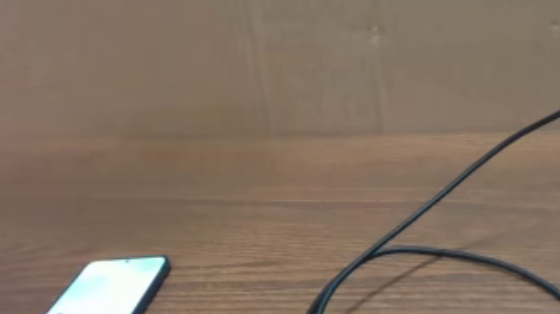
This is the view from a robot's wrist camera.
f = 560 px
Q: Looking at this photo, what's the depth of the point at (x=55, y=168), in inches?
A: 29.8 inches
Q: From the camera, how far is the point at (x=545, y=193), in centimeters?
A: 46.5 centimeters
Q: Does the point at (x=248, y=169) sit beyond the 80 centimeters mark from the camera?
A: nope
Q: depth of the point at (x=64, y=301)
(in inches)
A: 18.1 inches
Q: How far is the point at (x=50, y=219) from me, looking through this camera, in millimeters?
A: 619 millimeters
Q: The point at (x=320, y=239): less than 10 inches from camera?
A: nope
